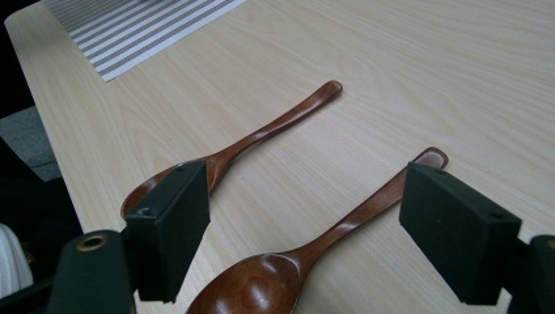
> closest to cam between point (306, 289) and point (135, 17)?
Point (306, 289)
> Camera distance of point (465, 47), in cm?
23.9 cm
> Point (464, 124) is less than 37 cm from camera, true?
Yes
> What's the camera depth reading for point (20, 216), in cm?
29.3 cm
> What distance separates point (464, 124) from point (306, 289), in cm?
15.4 cm
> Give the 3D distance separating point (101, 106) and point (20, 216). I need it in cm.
14.6 cm
